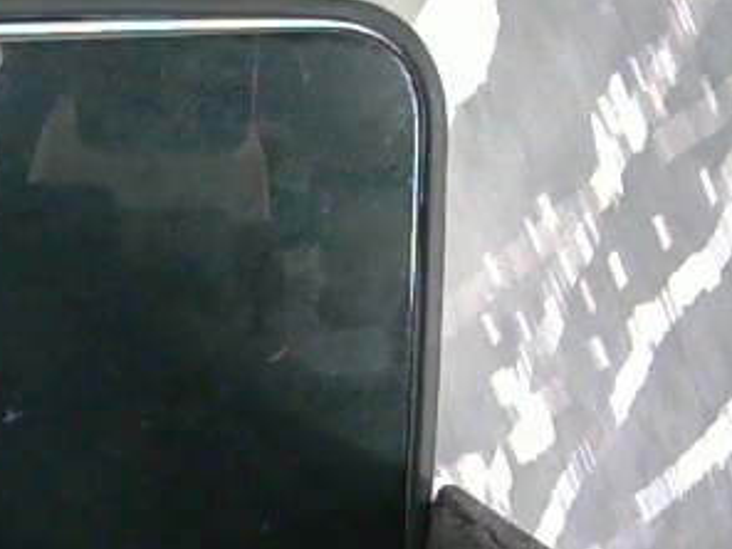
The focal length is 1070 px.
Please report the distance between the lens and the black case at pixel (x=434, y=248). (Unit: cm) 14.1 cm
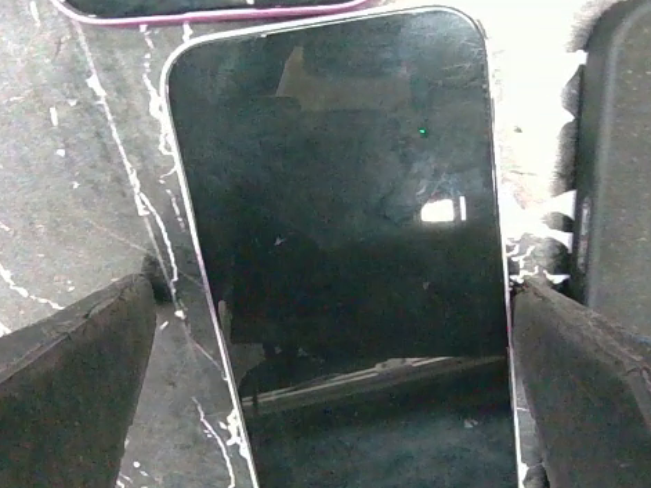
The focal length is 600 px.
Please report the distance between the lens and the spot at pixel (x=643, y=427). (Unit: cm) 8.6 cm
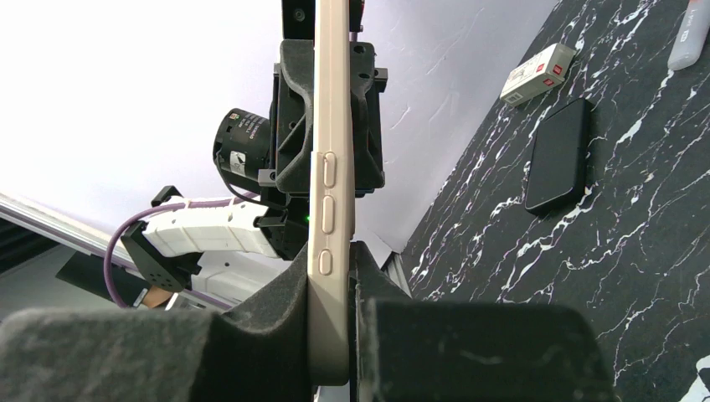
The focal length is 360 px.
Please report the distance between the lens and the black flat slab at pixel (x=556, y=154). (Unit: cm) 43.0 cm
